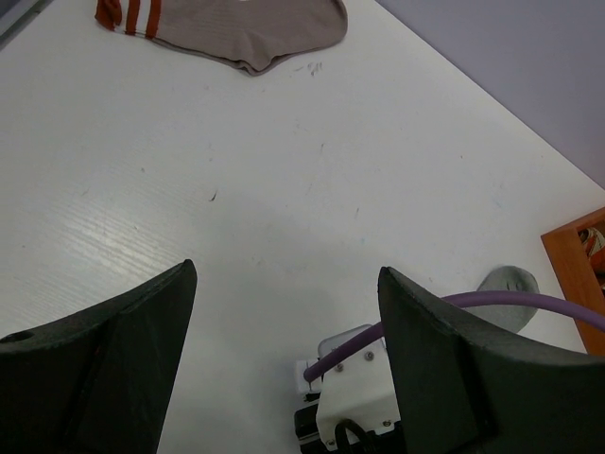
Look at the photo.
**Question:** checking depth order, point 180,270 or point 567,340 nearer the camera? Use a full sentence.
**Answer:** Looking at point 180,270 and point 567,340, what sits nearer the lens is point 180,270.

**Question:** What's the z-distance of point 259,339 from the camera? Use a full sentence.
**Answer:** The estimated depth of point 259,339 from the camera is 35 centimetres.

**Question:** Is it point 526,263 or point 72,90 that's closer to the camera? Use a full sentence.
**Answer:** Between point 72,90 and point 526,263, the nearer to the camera turns out to be point 72,90.

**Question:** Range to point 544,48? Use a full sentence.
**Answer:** Along the camera's viewing axis, point 544,48 is 50 centimetres out.

